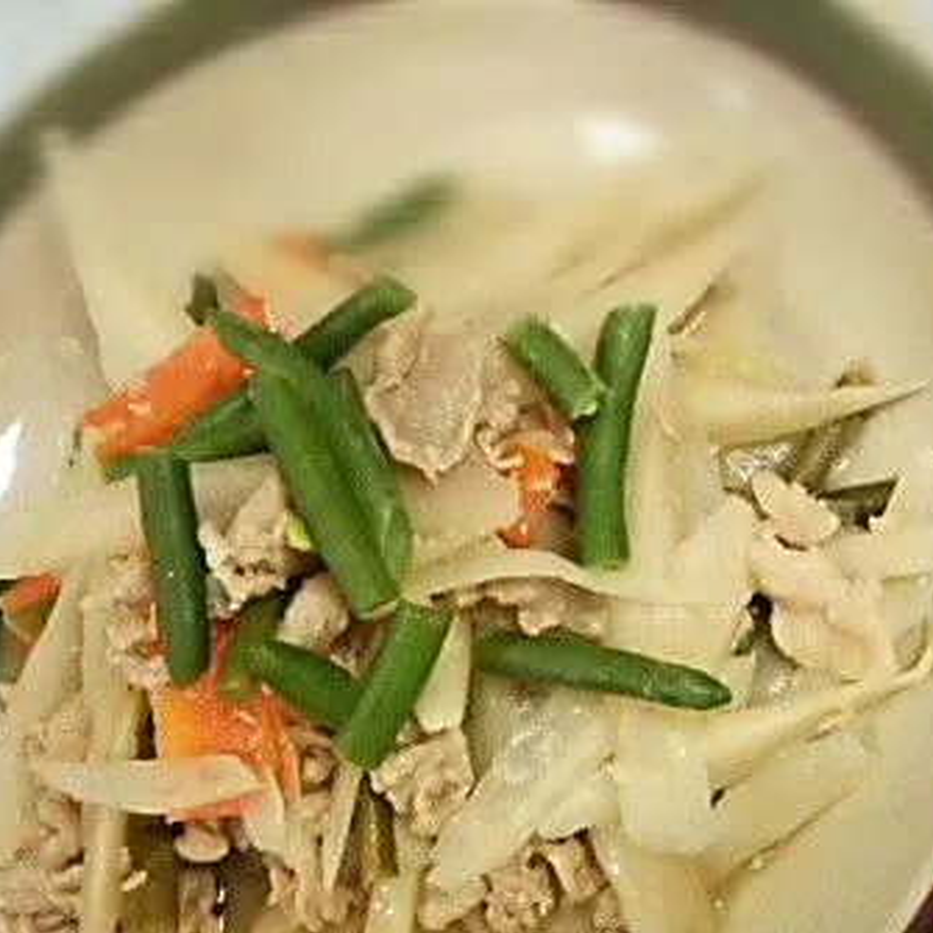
Prompt: How much distance separates the camera from the white sliced root vegetable seen at (96, 817) in cm? A rough figure will do. Just the number.
Response: 44

Prompt: How big is the green bean piece seen at (335, 438) along its longest side in cm? A rough figure will do. Just the number.
Response: 5

Prompt: I need the actual distance from the orange carrot piece seen at (218, 728) to the green bean piece seen at (335, 438), not the on-screen one. (Unit: cm) A rough figure will do. Just the number.
Response: 5

Prompt: Using depth, how far is the stir-fried dish seen at (430, 605) from the white sliced root vegetable seen at (96, 817) in cm? A rough figure will do. Just the number.
Response: 6

